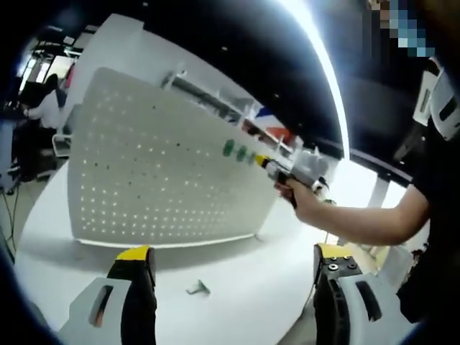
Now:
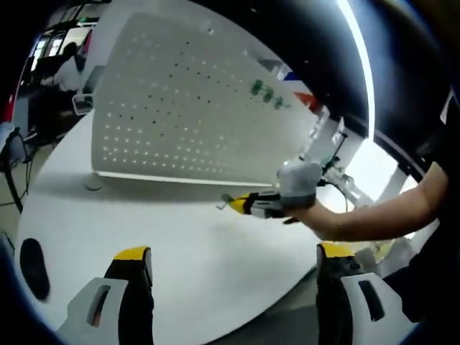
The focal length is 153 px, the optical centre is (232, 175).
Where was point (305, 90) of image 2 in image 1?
[277, 124]
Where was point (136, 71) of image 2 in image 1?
[108, 128]
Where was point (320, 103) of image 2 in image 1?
[293, 134]
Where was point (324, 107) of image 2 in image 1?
[297, 137]
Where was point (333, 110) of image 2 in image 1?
[305, 138]
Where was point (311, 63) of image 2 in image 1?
[281, 97]
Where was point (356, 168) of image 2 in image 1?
[336, 190]
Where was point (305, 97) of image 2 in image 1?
[278, 131]
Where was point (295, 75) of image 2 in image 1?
[267, 110]
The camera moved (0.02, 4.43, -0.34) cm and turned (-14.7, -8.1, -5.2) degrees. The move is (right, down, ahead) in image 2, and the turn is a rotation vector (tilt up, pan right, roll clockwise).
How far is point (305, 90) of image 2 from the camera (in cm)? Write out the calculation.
In image 1: (277, 124)
Lens distortion: too large to triangulate
Estimated depth ≈ 362.0 cm
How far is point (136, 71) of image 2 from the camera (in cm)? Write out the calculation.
In image 1: (108, 128)
Lens distortion: too large to triangulate
Estimated depth ≈ 19.2 cm
